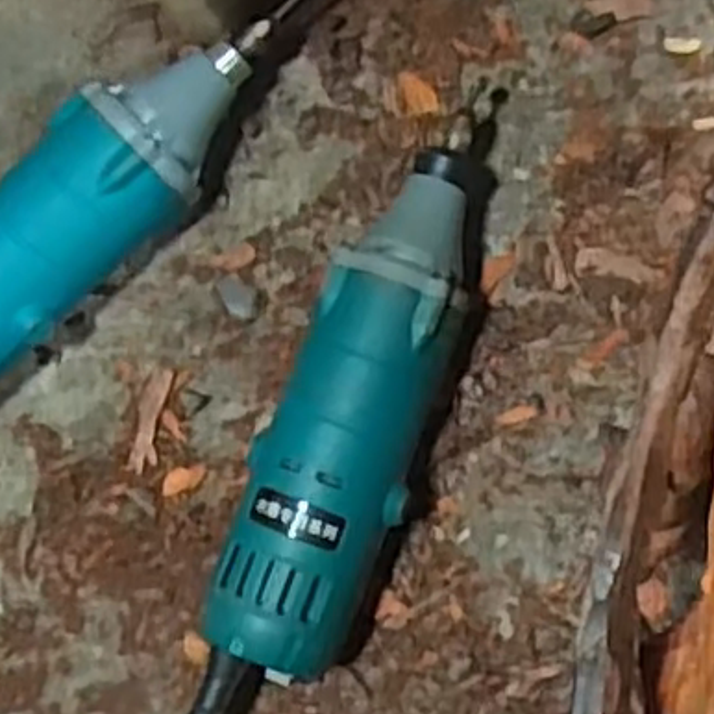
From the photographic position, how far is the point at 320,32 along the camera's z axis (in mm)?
483

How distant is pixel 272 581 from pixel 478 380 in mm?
114

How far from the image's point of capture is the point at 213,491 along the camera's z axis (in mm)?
464

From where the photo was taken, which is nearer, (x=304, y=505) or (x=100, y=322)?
(x=304, y=505)

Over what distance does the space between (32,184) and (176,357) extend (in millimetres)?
86

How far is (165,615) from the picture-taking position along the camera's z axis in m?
0.457

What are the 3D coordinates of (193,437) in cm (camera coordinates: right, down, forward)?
(-6.5, 3.2, 46.6)

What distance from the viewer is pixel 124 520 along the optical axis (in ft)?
1.515

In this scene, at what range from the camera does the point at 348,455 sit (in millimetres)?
409

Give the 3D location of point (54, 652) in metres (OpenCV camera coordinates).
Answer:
(-0.118, 0.115, 0.460)

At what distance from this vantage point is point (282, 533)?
0.407 m

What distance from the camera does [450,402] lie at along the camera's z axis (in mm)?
454

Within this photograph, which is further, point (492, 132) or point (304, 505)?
point (492, 132)

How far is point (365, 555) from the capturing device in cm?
41.5

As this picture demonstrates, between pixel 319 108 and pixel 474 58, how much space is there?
65 mm

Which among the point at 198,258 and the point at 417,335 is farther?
the point at 198,258

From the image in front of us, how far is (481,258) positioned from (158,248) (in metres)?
0.129

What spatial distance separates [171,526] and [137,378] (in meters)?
0.060

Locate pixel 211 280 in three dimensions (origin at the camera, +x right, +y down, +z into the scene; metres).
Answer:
(-0.058, -0.030, 0.471)

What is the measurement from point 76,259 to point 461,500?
17.0 cm

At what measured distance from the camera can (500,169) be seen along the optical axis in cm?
46.8
